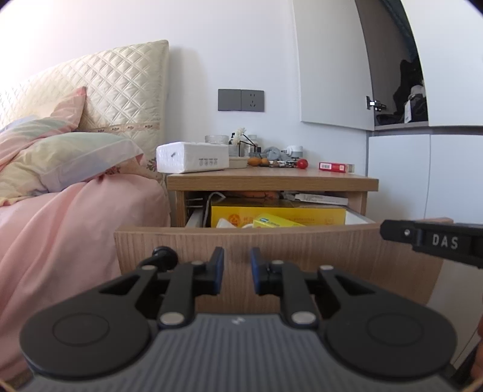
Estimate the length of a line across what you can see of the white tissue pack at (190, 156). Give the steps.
Actual size ≈ 15.5 cm
Edge pixels: (156, 158), (228, 154)
Size in the image = √((228 − 156)² + (158 − 154)²) = 72 px
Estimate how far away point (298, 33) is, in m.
0.70
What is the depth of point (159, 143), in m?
0.67
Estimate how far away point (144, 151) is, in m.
0.64
